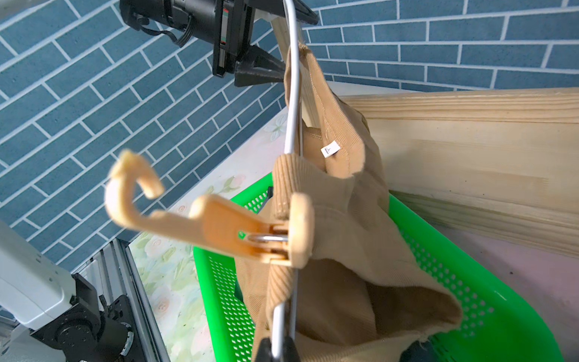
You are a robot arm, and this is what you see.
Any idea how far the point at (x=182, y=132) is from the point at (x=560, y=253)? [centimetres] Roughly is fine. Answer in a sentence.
Measured point to point, the point at (x=182, y=132) and the point at (x=560, y=253) are 73cm apart.

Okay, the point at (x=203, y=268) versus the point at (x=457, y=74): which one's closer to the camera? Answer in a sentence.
For the point at (x=203, y=268) versus the point at (x=457, y=74), closer to the camera is the point at (x=203, y=268).

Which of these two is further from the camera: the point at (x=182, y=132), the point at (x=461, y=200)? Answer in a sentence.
Of the point at (x=182, y=132) and the point at (x=461, y=200), the one with the larger depth is the point at (x=182, y=132).

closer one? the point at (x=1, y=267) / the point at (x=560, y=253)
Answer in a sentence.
Comparing the point at (x=1, y=267) and the point at (x=560, y=253), the smaller distance from the camera belongs to the point at (x=1, y=267).

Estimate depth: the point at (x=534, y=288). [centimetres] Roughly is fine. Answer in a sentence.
The point at (x=534, y=288) sits 30cm from the camera.

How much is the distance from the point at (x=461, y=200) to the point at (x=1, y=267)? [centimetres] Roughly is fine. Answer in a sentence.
The Euclidean distance from the point at (x=461, y=200) to the point at (x=1, y=267) measures 56cm.

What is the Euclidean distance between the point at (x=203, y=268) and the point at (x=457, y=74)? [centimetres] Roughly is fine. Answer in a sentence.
The point at (x=457, y=74) lies at a distance from the point at (x=203, y=268) of about 60cm.

